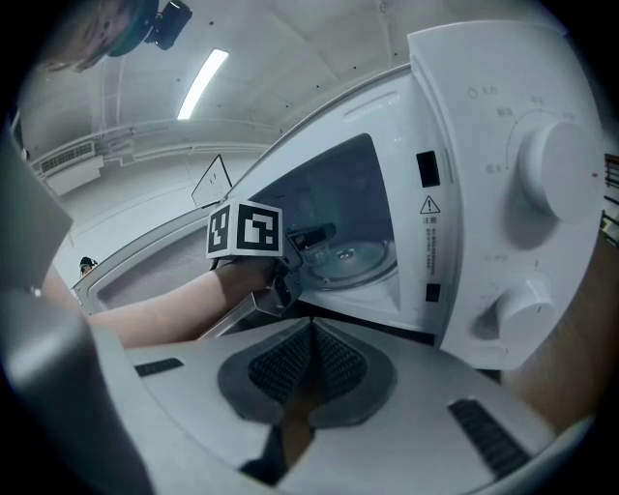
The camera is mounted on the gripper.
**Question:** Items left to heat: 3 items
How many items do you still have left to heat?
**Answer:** 3 items.

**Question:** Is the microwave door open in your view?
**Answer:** Yes, the microwave door is open.

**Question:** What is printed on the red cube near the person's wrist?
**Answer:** The cube is not red; it is white with black square marker patterns printed on it.

**Question:** The small warning triangle label at pixel [429, 205] is how far from the camera in centimetres? Format: JSON
**Answer:** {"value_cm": 8.2}

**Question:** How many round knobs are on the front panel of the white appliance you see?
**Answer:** Two knobs.

